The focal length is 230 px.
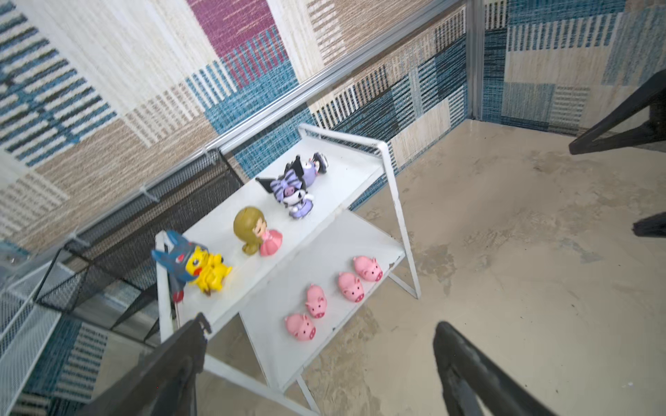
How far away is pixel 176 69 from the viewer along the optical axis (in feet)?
1.39

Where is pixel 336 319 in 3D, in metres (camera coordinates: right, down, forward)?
(0.025, 0.171, 0.360)

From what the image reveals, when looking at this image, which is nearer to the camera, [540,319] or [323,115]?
[540,319]

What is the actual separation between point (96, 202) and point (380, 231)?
21.46 inches

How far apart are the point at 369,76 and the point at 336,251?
454 millimetres

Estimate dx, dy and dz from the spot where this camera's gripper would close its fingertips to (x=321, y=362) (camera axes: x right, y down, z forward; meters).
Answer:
(0.004, 0.263, 0.389)

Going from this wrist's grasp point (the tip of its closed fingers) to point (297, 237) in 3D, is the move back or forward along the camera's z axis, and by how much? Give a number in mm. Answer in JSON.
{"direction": "forward", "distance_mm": 168}

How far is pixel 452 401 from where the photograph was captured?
0.08 m

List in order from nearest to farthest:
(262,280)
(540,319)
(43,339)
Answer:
1. (262,280)
2. (43,339)
3. (540,319)

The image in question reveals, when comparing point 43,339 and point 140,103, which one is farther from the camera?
point 140,103

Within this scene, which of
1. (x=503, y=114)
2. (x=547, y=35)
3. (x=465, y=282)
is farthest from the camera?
(x=503, y=114)

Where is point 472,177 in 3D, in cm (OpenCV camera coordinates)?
(42.5, -6.0, 64.7)

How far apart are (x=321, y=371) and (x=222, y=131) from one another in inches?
20.14

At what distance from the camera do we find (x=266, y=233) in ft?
0.85

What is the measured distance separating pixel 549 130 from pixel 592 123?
0.09 metres

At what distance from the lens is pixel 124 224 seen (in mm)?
454

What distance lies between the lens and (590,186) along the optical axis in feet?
1.66

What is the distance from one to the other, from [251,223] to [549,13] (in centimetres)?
82.8

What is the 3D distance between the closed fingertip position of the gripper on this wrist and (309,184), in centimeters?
23.0

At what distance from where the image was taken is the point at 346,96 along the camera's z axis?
0.62 meters

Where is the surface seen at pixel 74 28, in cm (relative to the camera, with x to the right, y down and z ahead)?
(-36.4, -24.0, 34.5)

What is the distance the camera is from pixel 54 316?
352 millimetres

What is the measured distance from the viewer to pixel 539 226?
1.610ft

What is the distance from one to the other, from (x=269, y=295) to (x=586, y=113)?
0.90 meters

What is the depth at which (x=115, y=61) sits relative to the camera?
0.38 metres

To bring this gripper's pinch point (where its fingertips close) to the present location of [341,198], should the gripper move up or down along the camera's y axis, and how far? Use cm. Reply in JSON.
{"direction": "up", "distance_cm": 5.4}

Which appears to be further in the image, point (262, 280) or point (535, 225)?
point (535, 225)
